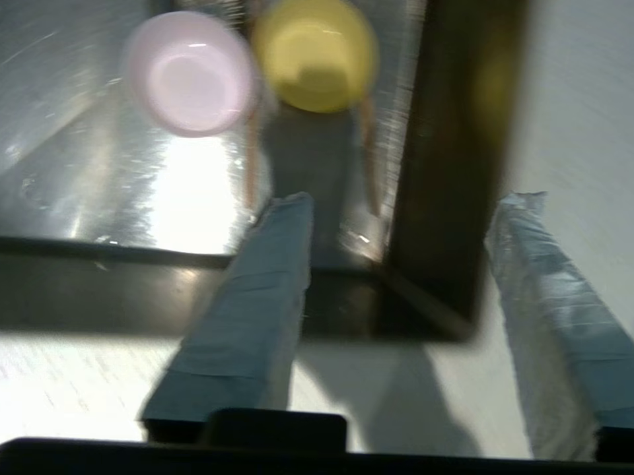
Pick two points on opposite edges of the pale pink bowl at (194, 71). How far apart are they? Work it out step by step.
Physical size ≈ 13.1 cm
Edge pixels: (130, 92), (249, 55)
Apparent size = √((249 − 130)² + (92 − 55)²) = 125 px
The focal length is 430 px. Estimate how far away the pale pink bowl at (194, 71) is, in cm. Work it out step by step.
Distance = focal length × physical size / apparent size = 430 × 13.1 / 125 = 45.1 cm
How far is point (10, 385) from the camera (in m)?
0.256
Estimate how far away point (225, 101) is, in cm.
46.0
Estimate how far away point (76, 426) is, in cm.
26.9
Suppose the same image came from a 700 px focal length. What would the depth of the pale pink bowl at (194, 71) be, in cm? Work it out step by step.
Distance = focal length × physical size / apparent size = 700 × 13.1 / 125 = 73.4 cm
